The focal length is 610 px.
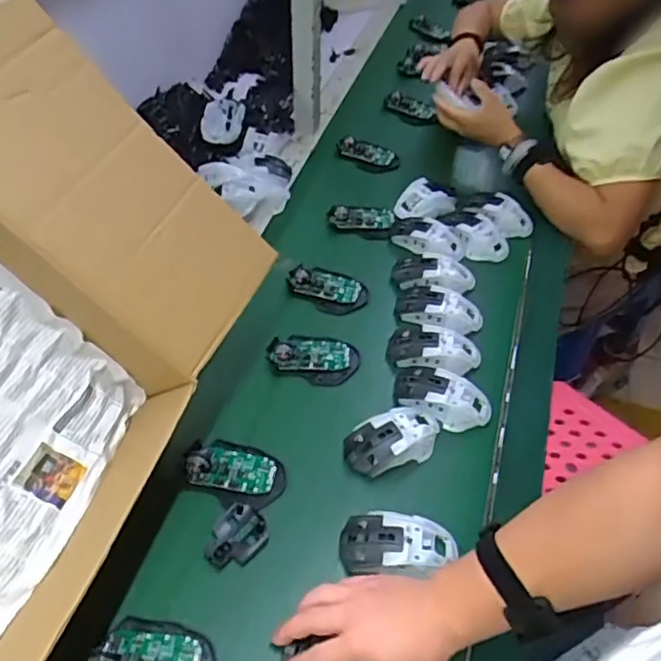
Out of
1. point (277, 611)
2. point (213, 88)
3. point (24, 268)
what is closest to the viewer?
point (24, 268)

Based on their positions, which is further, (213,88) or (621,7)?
(213,88)

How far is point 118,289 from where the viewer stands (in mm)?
552

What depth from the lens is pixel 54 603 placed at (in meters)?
0.56

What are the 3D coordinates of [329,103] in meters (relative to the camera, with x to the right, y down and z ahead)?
(-0.003, -0.472, 1.263)

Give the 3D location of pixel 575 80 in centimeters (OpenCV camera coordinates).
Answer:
(41.5, -42.4, 102.9)

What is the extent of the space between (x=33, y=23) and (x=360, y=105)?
0.71 meters

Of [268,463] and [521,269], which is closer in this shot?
[268,463]

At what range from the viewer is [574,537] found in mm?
423

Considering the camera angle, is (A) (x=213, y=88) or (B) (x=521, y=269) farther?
(A) (x=213, y=88)

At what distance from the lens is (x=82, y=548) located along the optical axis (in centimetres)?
58.8

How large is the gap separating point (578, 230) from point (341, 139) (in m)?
0.42

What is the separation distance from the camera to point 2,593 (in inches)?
19.69

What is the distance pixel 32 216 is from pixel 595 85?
78.1cm

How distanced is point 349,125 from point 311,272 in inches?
14.95

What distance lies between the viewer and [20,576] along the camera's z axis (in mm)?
512

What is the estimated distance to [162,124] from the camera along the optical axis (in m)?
1.05

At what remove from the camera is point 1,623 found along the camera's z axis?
0.49m

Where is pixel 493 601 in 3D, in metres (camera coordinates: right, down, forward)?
(0.126, 0.211, 0.471)

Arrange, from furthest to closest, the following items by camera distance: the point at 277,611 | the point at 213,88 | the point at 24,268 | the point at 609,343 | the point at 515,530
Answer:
1. the point at 609,343
2. the point at 213,88
3. the point at 277,611
4. the point at 24,268
5. the point at 515,530

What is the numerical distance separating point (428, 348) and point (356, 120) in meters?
0.55

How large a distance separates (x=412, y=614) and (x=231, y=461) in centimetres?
26.8

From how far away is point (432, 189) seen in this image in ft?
3.10
